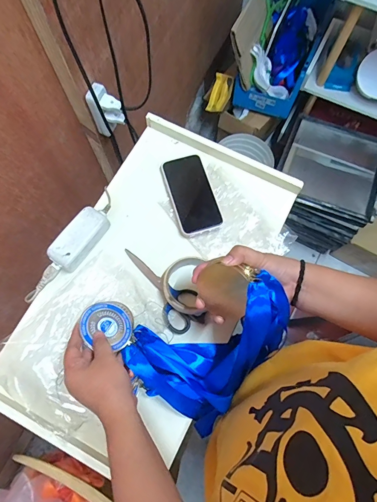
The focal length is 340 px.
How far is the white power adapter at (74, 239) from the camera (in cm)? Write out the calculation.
Opposite edges: (102, 211), (56, 265)
Actual size across the line of sight ≈ 11.2 cm
Size in the image = √((102 - 56)² + (265 - 211)²) = 71 px
Distance = focal length × actual size / size in the image = 340 × 11.2 / 71 = 53.6 cm
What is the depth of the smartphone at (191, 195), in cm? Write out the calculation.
Opposite edges: (179, 158), (203, 232)
Actual size across the line of sight ≈ 12.9 cm
Size in the image = √((203 - 179)² + (232 - 158)²) = 78 px
Distance = focal length × actual size / size in the image = 340 × 12.9 / 78 = 56.2 cm
